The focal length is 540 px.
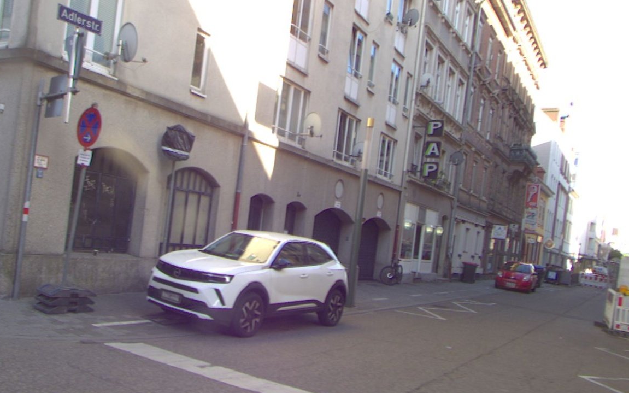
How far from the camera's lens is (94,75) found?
28.8ft

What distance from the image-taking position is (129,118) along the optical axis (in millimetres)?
9608

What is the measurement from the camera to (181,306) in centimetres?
763

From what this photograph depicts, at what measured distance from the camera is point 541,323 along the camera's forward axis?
1655cm

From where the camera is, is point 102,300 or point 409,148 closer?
point 102,300

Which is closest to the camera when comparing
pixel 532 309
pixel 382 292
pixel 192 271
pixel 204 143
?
pixel 192 271

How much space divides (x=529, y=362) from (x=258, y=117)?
302 inches

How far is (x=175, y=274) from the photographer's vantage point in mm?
7728

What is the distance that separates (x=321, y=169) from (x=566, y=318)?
33.6 ft

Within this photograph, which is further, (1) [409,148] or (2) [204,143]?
(1) [409,148]

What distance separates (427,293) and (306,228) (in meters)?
7.59

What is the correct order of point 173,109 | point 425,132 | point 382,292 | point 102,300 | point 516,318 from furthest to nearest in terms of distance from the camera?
1. point 425,132
2. point 382,292
3. point 516,318
4. point 173,109
5. point 102,300

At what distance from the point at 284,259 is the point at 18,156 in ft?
14.4

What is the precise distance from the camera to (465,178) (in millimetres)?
29902

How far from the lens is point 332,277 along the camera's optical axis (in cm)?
988

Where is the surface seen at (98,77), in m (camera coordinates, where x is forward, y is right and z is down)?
(8.84, -3.65, -1.93)

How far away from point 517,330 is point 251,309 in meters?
8.33

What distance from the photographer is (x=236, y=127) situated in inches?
480

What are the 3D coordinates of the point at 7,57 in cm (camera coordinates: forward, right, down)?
(787, -468, -205)

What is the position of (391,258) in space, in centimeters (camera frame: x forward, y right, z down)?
(2152, 296, 237)

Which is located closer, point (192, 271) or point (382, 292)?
point (192, 271)

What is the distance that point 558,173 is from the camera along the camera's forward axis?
204ft

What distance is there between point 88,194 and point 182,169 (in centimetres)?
179
